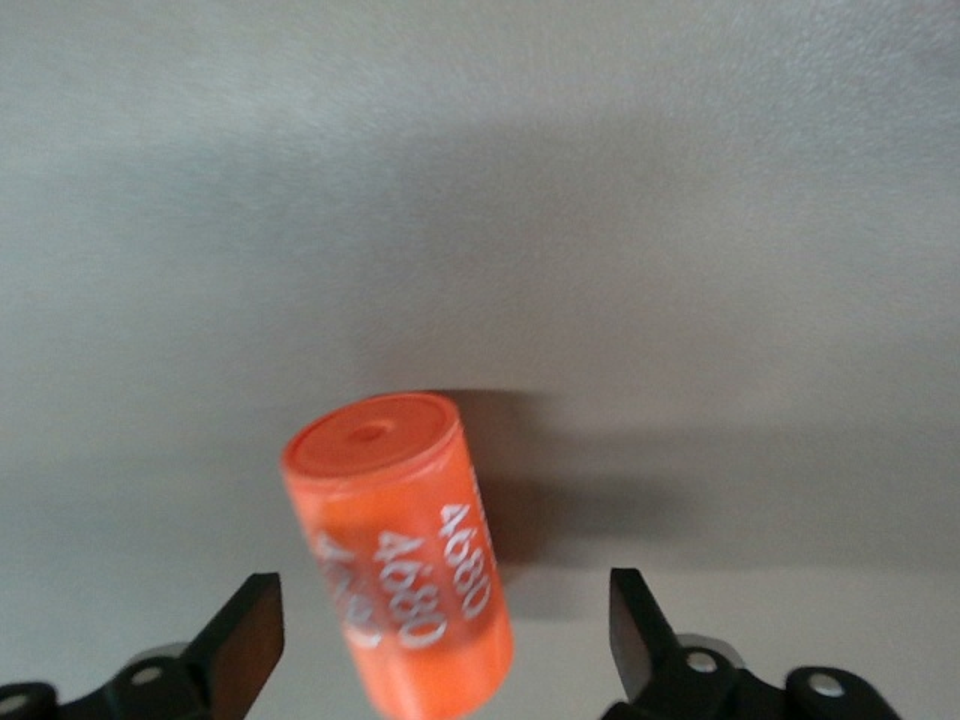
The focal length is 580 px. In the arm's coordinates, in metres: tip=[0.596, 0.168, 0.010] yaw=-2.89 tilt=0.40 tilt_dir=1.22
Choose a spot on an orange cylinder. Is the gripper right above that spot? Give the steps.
Orange cylinder: pixel (378, 473)
Spot straight below the gripper: (448, 586)
Error right in the image ~ -0.008 m
Error up in the image ~ 0.050 m
Image right, in the arm's axes = (cos(yaw), sin(yaw)) = (cos(-2.89), sin(-2.89)) = (-0.969, -0.249)
Image up, in the arm's axes = (-sin(yaw), cos(yaw)) = (0.249, -0.969)
Move = error right * image right + error up * image up = -0.008 * (-0.969, -0.249) + 0.050 * (0.249, -0.969) = (0.020, -0.046) m
Target = tip + move = (0.596, 0.168) + (0.020, -0.046) = (0.616, 0.122) m
Length of the move = sqrt(0.020**2 + (-0.046)**2) = 0.050 m
Lined up (within 0.02 m)? 0.050 >= 0.02, so no
